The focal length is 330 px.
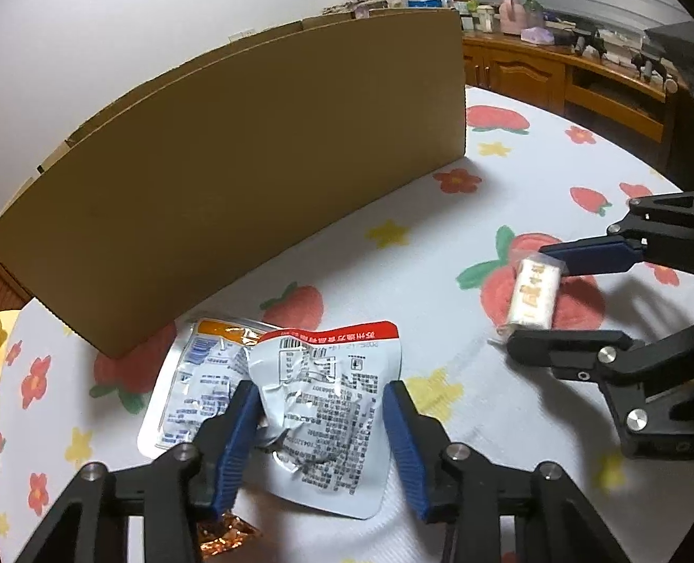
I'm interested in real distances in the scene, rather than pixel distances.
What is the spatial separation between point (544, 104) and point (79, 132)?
4.530 ft

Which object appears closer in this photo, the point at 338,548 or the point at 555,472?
the point at 555,472

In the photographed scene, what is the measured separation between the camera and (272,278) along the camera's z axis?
18.8 centimetres

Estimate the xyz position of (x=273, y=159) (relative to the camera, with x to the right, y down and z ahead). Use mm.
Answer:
(-37, -64, 157)

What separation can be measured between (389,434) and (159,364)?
136 millimetres

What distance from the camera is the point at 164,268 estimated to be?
0.157 meters

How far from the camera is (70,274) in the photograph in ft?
0.401

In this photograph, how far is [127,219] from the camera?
129 millimetres

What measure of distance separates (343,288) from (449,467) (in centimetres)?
11.5

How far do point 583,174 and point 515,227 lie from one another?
0.112 m

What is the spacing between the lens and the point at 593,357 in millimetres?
89

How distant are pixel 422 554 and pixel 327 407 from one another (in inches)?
2.73

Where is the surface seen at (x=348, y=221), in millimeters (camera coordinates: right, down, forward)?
(1, -39, 209)

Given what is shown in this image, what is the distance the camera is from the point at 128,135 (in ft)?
0.348

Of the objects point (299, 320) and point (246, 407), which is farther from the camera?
point (299, 320)

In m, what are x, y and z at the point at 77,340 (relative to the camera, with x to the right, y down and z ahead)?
(-0.216, 0.043, 0.192)

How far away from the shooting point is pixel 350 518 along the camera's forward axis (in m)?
0.098

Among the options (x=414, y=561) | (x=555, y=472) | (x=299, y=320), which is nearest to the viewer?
(x=555, y=472)

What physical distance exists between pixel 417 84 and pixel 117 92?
1.918 metres

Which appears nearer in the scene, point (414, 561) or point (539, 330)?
point (414, 561)

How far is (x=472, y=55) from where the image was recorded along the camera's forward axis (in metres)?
1.079

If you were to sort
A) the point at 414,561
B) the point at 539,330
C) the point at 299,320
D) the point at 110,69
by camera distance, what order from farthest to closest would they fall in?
the point at 110,69 → the point at 299,320 → the point at 539,330 → the point at 414,561

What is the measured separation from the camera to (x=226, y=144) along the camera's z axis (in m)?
0.137
